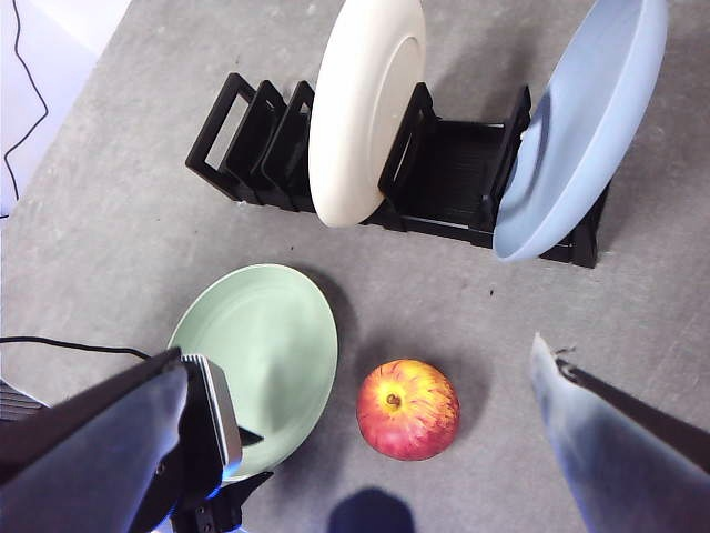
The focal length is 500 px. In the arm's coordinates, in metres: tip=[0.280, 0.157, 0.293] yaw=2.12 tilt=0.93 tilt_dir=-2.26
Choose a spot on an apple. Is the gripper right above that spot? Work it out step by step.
Apple: pixel (407, 408)
Where the gripper would land: (514, 472)
Error right in the image ~ -0.059 m
Error up in the image ~ 0.036 m
Image right, in the arm's axes = (cos(yaw), sin(yaw)) = (cos(2.12), sin(2.12)) = (-0.522, 0.853)
Image up, in the arm's axes = (-sin(yaw), cos(yaw)) = (-0.853, -0.522)
Move = error right * image right + error up * image up = -0.059 * (-0.522, 0.853) + 0.036 * (-0.853, -0.522) = (0.000, -0.069) m
Goal = tip + move = (0.280, 0.157) + (0.000, -0.069) = (0.280, 0.088) m
Distance to move = sqrt(0.000**2 + (-0.069)**2) = 0.069 m
Lined up (within 0.02 m)? 0.069 >= 0.02, so no
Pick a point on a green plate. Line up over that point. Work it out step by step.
Green plate: pixel (257, 350)
Where the gripper would land: (514, 472)
Error right in the image ~ -0.232 m
Error up in the image ~ 0.117 m
Image right, in the arm's axes = (cos(yaw), sin(yaw)) = (cos(2.12), sin(2.12)) = (-0.522, 0.853)
Image up, in the arm's axes = (-sin(yaw), cos(yaw)) = (-0.853, -0.522)
Move = error right * image right + error up * image up = -0.232 * (-0.522, 0.853) + 0.117 * (-0.853, -0.522) = (0.021, -0.259) m
Goal = tip + move = (0.280, 0.157) + (0.021, -0.259) = (0.301, -0.102) m
Distance to move = sqrt(0.021**2 + (-0.259)**2) = 0.260 m
Lined up to begin with (within 0.02 m)? 0.260 >= 0.02, so no
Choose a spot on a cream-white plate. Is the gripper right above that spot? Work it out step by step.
Cream-white plate: pixel (366, 106)
Where the gripper would land: (514, 472)
Error right in the image ~ -0.046 m
Error up in the image ~ 0.214 m
Image right, in the arm's axes = (cos(yaw), sin(yaw)) = (cos(2.12), sin(2.12)) = (-0.522, 0.853)
Image up, in the arm's axes = (-sin(yaw), cos(yaw)) = (-0.853, -0.522)
Move = error right * image right + error up * image up = -0.046 * (-0.522, 0.853) + 0.214 * (-0.853, -0.522) = (-0.159, -0.151) m
Goal = tip + move = (0.280, 0.157) + (-0.159, -0.151) = (0.121, 0.006) m
Distance to move = sqrt((-0.159)**2 + (-0.151)**2) = 0.219 m
Lined up (within 0.02 m)? 0.219 >= 0.02, so no
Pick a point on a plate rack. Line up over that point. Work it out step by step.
Plate rack: pixel (444, 179)
Where the gripper would land: (514, 472)
Error right in the image ~ -0.029 m
Error up in the image ~ 0.256 m
Image right, in the arm's axes = (cos(yaw), sin(yaw)) = (cos(2.12), sin(2.12)) = (-0.522, 0.853)
Image up, in the arm's axes = (-sin(yaw), cos(yaw)) = (-0.853, -0.522)
Move = error right * image right + error up * image up = -0.029 * (-0.522, 0.853) + 0.256 * (-0.853, -0.522) = (-0.203, -0.158) m
Goal = tip + move = (0.280, 0.157) + (-0.203, -0.158) = (0.077, -0.001) m
Distance to move = sqrt((-0.203)**2 + (-0.158)**2) = 0.257 m
Lined up to begin with (within 0.02 m)? 0.257 >= 0.02, so no
